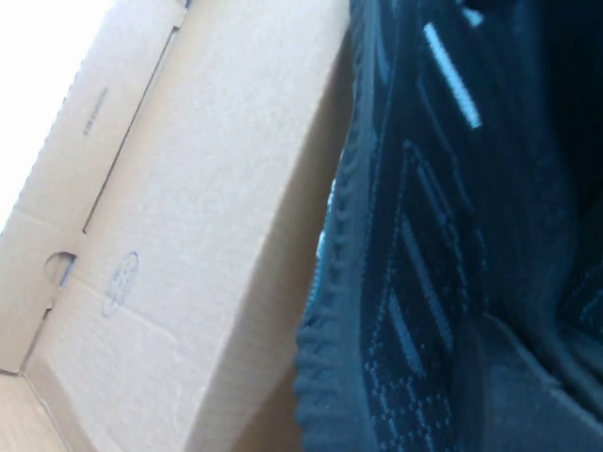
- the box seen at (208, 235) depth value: 0.203 metres
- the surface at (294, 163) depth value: 0.179 metres
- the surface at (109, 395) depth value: 0.211 metres
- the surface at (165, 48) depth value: 0.362 metres
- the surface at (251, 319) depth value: 0.179 metres
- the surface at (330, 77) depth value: 0.183 metres
